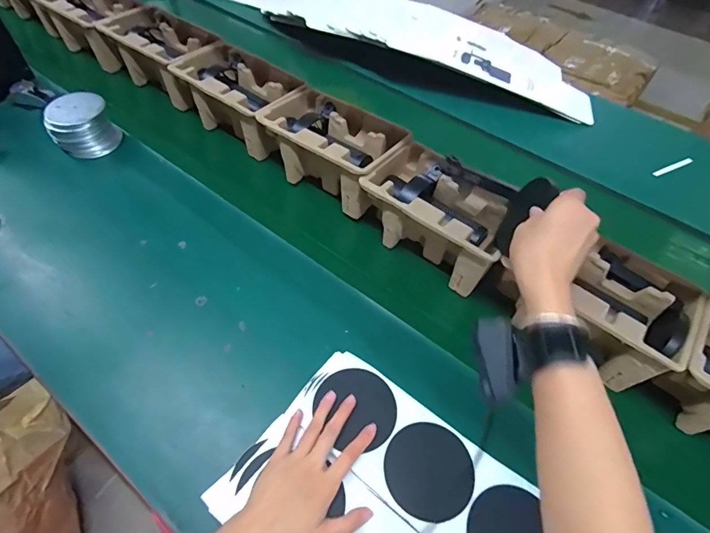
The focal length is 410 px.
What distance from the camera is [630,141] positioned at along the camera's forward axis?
905 millimetres

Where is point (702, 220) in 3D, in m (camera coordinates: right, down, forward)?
(0.675, -0.090, 0.803)

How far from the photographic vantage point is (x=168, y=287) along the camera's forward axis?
1.877 feet

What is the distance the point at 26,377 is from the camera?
2.463ft

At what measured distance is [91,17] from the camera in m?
0.848

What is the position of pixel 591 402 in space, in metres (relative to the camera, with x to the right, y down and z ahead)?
(0.171, 0.099, 0.298)

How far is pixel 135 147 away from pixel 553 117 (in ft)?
2.942

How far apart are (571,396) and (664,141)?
2.854ft

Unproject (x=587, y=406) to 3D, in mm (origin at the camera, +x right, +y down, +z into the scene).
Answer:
(168, 101, 297)

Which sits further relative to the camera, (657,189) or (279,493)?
(657,189)

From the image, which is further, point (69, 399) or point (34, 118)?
point (34, 118)

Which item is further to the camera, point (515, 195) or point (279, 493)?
point (515, 195)

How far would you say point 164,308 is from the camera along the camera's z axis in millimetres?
555

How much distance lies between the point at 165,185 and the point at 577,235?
61.0cm

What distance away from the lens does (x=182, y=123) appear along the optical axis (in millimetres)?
850

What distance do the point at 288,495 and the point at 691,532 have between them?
43.1 centimetres

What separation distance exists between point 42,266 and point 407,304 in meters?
0.529

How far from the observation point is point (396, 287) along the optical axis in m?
0.647

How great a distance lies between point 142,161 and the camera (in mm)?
717

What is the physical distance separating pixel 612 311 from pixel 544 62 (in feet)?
2.553

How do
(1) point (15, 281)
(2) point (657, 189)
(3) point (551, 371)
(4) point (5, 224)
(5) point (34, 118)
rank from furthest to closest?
(2) point (657, 189), (5) point (34, 118), (4) point (5, 224), (1) point (15, 281), (3) point (551, 371)

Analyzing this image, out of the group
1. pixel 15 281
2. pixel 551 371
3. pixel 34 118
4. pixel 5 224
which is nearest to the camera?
pixel 551 371

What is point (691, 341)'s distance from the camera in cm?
46.7
